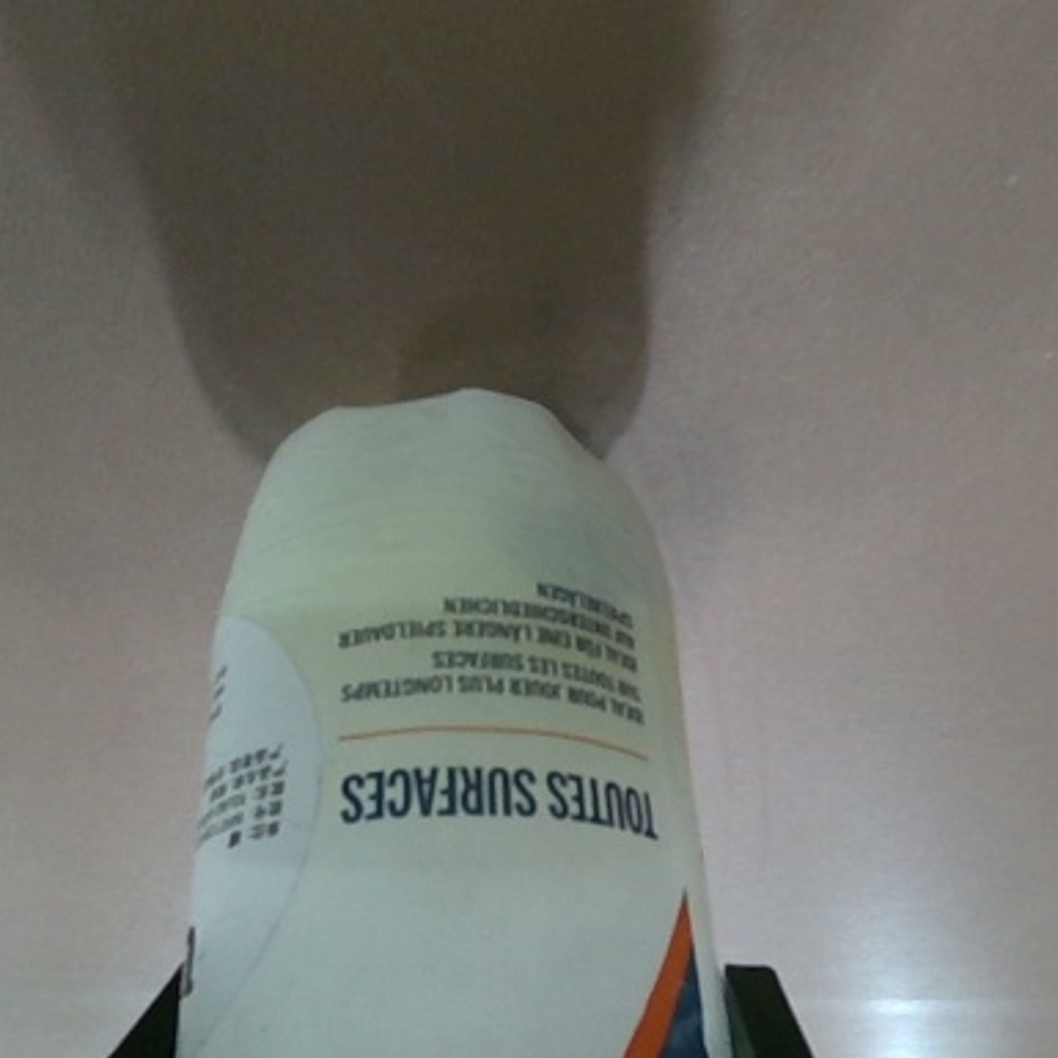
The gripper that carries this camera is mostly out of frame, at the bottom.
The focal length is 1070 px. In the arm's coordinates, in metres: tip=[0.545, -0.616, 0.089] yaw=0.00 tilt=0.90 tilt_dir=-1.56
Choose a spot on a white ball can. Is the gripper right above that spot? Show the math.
White ball can: at (454, 1042)
Going straight down, the gripper lands at: (481, 536)
Error right in the picture ≈ 0.002 m
Error up in the picture ≈ 0.058 m, ignoring height (the point only appears below the landing spot because of the viewpoint)
Picture right, in the arm's axes = (cos(yaw), sin(yaw)) = (cos(0.00), sin(0.00)) = (1.000, 0.000)
Picture up, in the arm's axes = (-sin(yaw), cos(yaw)) = (0.000, 1.000)
Move = error right × picture right + error up × picture up = 0.002 × (1.000, 0.000) + 0.058 × (0.000, 1.000) = (0.002, 0.058) m
New position = tip + move = (0.545, -0.616) + (0.002, 0.058) = (0.547, -0.558) m
Length of the move = √(0.002² + 0.058²) = 0.058 m
Lined up (within 0.02 m)? 0.058 ≥ 0.02, so no
